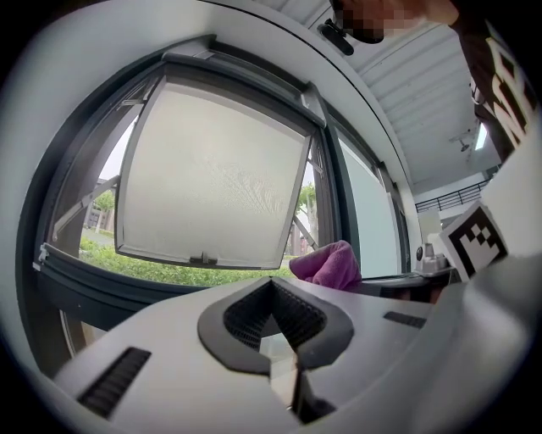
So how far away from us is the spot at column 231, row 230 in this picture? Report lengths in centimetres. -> 52.9 cm
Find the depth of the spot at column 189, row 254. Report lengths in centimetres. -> 45.6 cm
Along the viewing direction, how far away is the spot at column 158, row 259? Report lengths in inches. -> 15.8 in
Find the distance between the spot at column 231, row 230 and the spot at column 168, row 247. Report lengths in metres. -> 0.267 m
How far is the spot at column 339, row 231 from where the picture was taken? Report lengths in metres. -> 0.403 m
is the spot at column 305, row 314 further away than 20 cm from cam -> no
